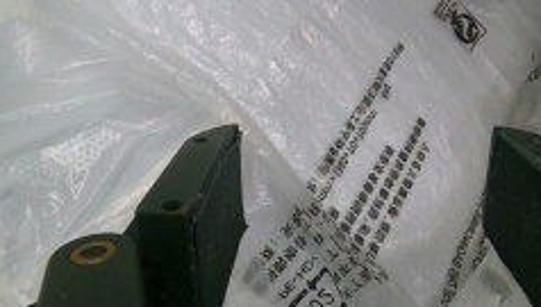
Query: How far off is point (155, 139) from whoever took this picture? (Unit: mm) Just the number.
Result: 124
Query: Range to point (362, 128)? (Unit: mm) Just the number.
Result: 151
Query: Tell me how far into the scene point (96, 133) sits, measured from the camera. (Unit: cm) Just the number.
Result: 12
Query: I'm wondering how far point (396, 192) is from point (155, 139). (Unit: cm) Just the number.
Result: 7
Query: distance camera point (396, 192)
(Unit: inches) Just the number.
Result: 6
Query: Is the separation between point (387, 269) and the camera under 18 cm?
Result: Yes
